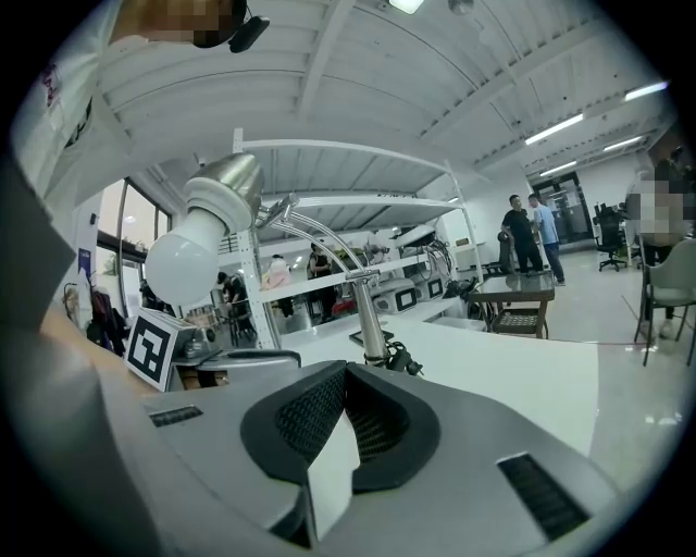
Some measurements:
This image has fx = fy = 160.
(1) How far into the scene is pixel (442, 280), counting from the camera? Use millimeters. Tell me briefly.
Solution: Relative to the camera, pixel (442, 280) sits at a depth of 1412 millimeters.
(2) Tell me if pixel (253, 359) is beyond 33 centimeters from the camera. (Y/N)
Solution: N
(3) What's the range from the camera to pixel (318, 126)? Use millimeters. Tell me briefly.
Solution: In this image, the depth of pixel (318, 126) is roughly 1484 millimeters.
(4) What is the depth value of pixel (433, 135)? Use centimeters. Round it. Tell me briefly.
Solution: Looking through the camera, pixel (433, 135) is about 181 centimeters away.
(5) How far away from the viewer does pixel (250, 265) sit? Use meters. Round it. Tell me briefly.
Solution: From the viewpoint of this photo, pixel (250, 265) is 0.65 meters away.
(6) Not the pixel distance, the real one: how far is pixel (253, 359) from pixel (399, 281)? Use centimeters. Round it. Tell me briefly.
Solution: Between pixel (253, 359) and pixel (399, 281), the distance is 116 centimeters.
